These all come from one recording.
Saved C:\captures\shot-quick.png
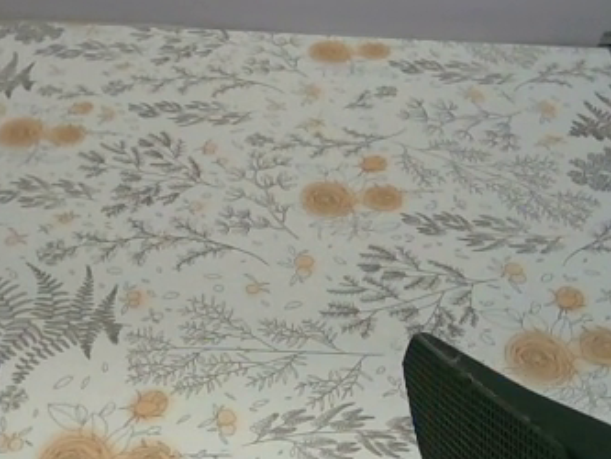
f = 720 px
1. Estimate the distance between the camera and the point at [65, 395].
The camera is 0.406 meters from the point at [65, 395].
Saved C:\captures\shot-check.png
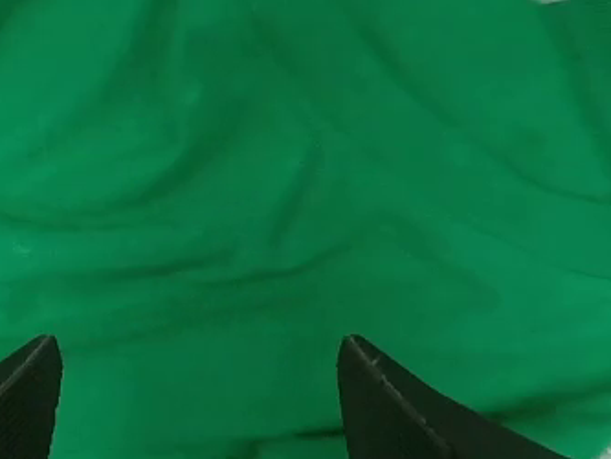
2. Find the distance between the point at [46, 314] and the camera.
The point at [46, 314] sits about 0.220 meters away.
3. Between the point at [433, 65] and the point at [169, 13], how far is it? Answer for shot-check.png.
Estimated: 0.072 meters.
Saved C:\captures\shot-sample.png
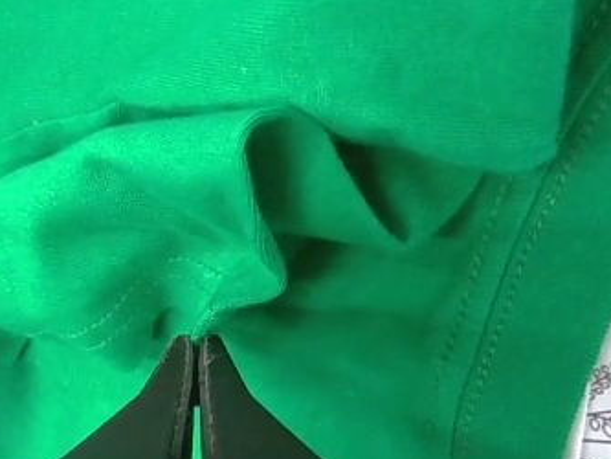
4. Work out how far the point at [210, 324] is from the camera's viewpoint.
About 0.170 meters.
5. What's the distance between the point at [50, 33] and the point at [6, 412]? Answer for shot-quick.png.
0.428 meters or so.
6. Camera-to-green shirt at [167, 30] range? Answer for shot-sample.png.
Somewhere near 0.169 meters.
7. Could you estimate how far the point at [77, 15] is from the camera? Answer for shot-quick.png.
0.733 meters from the camera.
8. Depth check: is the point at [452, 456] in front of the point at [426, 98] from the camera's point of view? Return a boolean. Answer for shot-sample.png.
False
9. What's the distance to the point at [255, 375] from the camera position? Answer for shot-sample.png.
0.174 meters from the camera.
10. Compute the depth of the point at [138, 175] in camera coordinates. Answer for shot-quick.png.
I'd estimate 0.547 meters.
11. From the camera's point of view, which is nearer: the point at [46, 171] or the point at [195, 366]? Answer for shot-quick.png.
The point at [195, 366] is in front.
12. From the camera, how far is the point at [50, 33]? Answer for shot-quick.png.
About 0.690 meters.
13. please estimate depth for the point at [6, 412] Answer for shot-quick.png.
0.395 meters.
